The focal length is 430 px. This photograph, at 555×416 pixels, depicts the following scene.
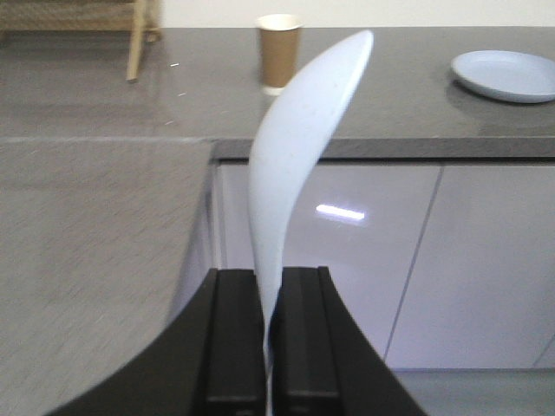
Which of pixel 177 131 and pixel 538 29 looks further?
pixel 538 29

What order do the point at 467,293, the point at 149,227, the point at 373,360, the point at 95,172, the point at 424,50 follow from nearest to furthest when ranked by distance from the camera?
the point at 373,360, the point at 149,227, the point at 95,172, the point at 467,293, the point at 424,50

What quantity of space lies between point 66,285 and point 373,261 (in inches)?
22.65

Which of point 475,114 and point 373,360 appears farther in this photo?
point 475,114

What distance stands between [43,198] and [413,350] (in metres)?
0.907

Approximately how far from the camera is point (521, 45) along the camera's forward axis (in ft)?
3.387

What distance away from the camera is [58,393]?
0.357 m

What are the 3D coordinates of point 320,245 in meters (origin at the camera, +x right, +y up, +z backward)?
(0.098, -0.104, -0.822)

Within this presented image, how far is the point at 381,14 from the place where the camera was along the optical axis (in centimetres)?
120.5

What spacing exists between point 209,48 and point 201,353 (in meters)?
1.058

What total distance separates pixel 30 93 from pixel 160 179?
44.0 cm

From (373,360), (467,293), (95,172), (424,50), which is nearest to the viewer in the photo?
(373,360)

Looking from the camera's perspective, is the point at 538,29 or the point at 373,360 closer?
the point at 373,360

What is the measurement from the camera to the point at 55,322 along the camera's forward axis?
42.3 cm

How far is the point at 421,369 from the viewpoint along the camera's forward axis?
1.169 metres

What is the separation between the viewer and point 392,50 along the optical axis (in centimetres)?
102.1

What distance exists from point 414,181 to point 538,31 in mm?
699

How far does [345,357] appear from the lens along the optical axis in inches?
3.22

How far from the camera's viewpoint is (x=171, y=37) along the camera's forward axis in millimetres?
1122

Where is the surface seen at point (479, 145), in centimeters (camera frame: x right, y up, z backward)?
(35.0, 7.8, -72.2)

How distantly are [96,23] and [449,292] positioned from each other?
3.557 ft

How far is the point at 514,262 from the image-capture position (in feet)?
2.841

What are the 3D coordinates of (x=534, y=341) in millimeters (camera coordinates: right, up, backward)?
(641, -362, -1048)
